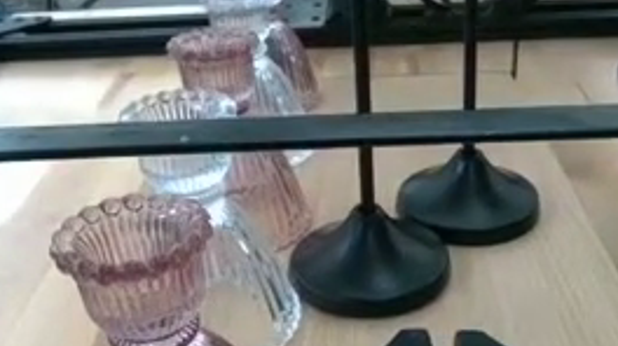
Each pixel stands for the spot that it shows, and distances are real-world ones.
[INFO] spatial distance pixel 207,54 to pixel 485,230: 17 centimeters
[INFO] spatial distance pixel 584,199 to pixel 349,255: 16 centimeters
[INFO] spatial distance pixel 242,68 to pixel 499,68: 35 centimeters
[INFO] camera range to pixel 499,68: 65 centimeters
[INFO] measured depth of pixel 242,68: 36 centimeters
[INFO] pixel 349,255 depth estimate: 37 centimeters
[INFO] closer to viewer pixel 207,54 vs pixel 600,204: pixel 207,54
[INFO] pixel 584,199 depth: 44 centimeters
